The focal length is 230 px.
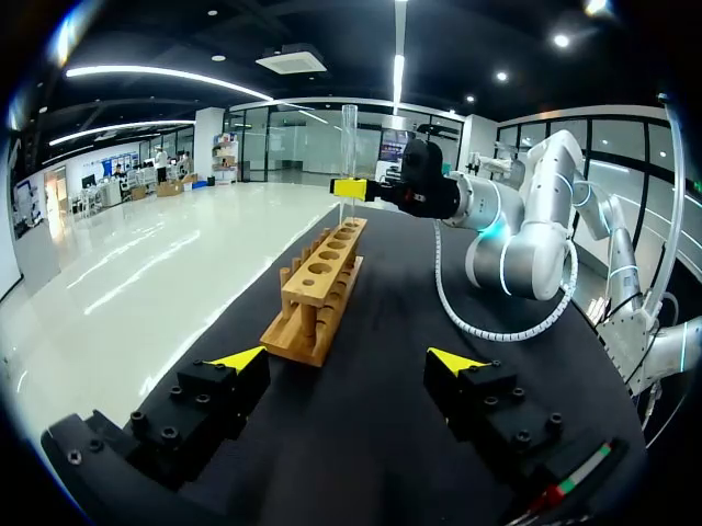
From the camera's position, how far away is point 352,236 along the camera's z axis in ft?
1.017

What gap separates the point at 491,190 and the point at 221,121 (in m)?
7.297

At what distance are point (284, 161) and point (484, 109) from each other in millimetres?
5326

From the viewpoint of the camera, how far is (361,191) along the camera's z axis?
27.8 cm

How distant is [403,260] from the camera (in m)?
0.480

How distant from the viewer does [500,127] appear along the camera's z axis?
4028 mm

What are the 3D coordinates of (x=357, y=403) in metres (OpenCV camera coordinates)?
(0.000, 0.123, 0.182)

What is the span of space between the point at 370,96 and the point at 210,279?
5.440 metres

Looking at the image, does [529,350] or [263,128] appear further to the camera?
[263,128]

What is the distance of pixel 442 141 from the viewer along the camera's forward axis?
16.781 ft

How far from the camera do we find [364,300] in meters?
0.333

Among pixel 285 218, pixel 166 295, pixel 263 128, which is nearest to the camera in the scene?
pixel 166 295

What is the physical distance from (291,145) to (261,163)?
39.87 inches

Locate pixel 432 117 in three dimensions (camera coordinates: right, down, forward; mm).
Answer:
(1997, -3930, 4901)

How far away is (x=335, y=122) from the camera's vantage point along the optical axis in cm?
532.3

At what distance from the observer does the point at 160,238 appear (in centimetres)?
245.8

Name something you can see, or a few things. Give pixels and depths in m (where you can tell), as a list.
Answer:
- tube [349,137]
- rack [324,281]: 0.200 m

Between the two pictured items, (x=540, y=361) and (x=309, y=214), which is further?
(x=309, y=214)
